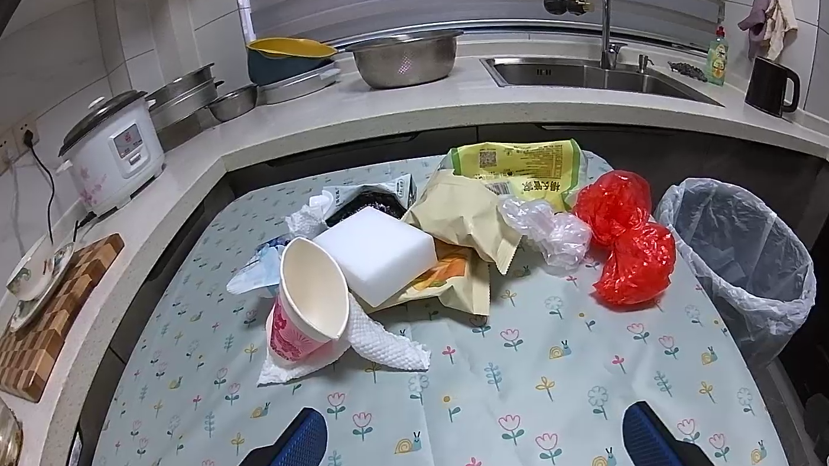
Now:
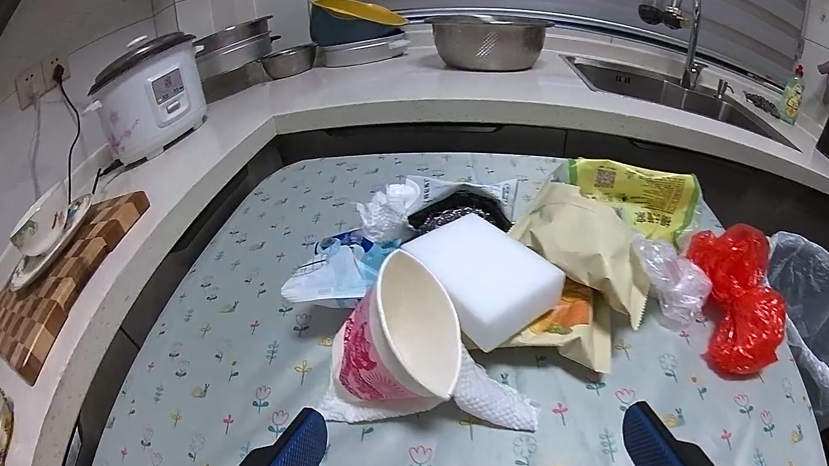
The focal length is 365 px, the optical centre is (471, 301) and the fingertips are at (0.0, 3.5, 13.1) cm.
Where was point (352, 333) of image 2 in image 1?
[275, 308]
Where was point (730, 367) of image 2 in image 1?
[616, 298]
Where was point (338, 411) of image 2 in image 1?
[275, 374]
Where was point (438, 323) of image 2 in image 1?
[330, 287]
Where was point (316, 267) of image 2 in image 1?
[252, 266]
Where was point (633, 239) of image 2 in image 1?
[499, 201]
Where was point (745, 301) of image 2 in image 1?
[626, 238]
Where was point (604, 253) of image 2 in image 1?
[466, 215]
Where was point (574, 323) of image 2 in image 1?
[450, 277]
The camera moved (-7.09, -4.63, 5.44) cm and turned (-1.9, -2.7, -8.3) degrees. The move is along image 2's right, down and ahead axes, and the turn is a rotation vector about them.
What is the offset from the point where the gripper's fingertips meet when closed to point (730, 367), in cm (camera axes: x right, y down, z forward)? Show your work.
In image 1: (616, 298)
Lens distortion: too large to triangulate
Depth ≈ 23.9 cm
Right of the camera ≈ 21.1 cm
Down from the camera ≈ 5.4 cm
From the fingertips = (right, down, depth) - fingertips = (21.1, 5.4, 23.9) - (0.0, 3.5, 13.1) = (21.1, 1.9, 10.8) cm
Would closing now pinch that exact spot? no
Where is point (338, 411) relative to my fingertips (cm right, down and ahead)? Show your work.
In image 1: (275, 374)
Lens distortion: large, but it mostly cancels out here
Without the rotation = (275, 374) rotated by (1.9, 2.7, 8.3) degrees = (290, 333)
Parallax in y = 333 - 411 = -78 px
Pixels from centre = 333 - 301 = 32 px
Depth = (focal length × move down - pixels from centre × move ahead) / parallax = (365 × (-4.63) - 32 × 5.44) / (-78) = (-1689.95 - 174.08) / (-78) = -1864.03 / (-78) = 23.9 cm
Right of the camera ≈ -9.4 cm
Down from the camera ≈ 7.8 cm
From the fingertips = (right, down, depth) - fingertips = (-9.4, 7.8, 23.9) - (0.0, 3.5, 13.1) = (-9.4, 4.3, 10.8) cm
Would closing now pinch that exact spot? no
